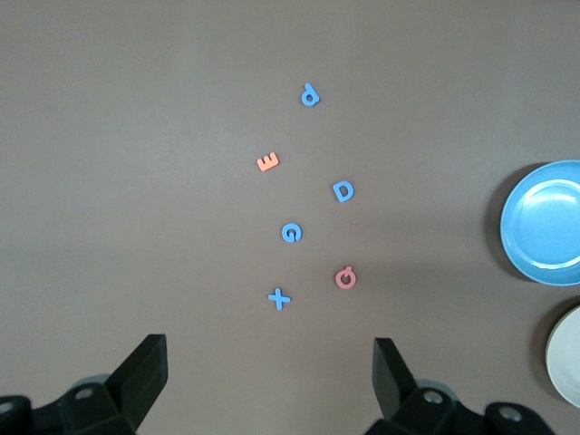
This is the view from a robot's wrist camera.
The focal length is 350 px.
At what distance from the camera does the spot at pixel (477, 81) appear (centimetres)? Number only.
55.4

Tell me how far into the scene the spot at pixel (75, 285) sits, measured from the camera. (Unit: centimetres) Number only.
62.3

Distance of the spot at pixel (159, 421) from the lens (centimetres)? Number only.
64.2

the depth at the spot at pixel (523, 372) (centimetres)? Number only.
59.8

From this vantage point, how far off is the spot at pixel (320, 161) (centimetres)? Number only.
58.0

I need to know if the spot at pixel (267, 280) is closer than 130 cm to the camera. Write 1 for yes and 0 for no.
1

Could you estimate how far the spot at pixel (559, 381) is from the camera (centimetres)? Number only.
57.7

